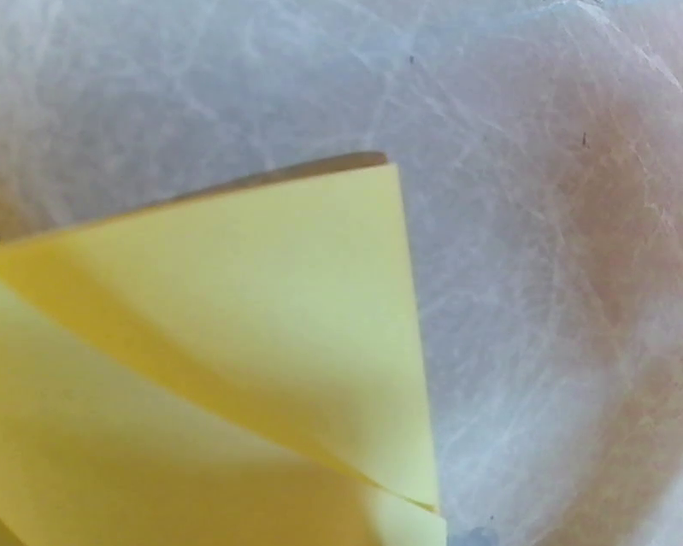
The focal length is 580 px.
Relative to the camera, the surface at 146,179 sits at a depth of 6 centimeters.
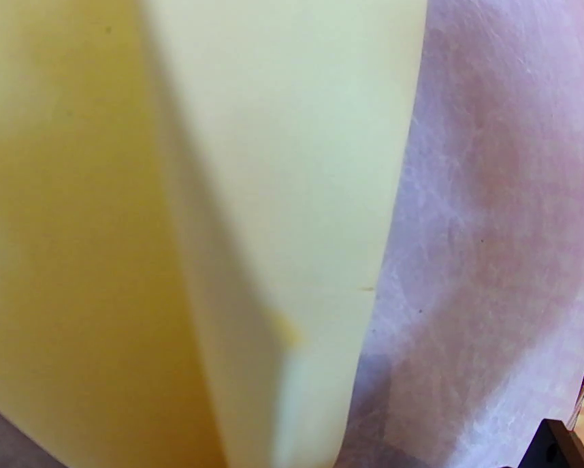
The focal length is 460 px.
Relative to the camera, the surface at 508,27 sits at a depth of 15 centimeters.
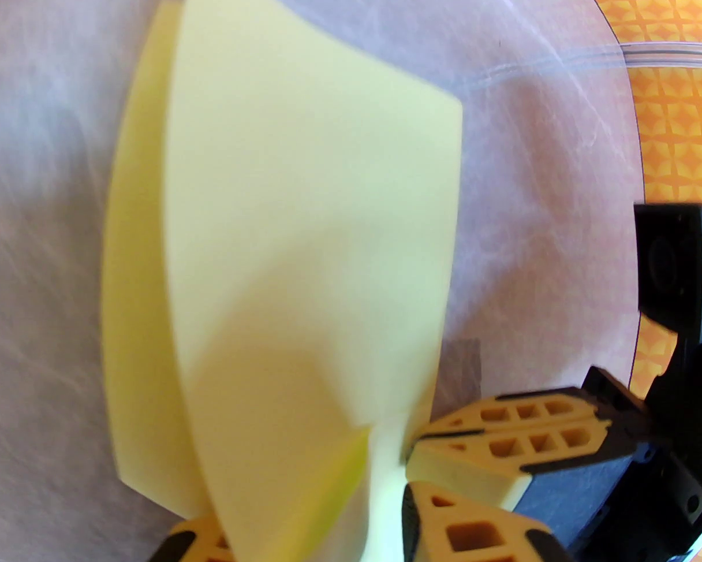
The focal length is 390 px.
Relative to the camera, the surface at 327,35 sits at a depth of 9 centimeters.
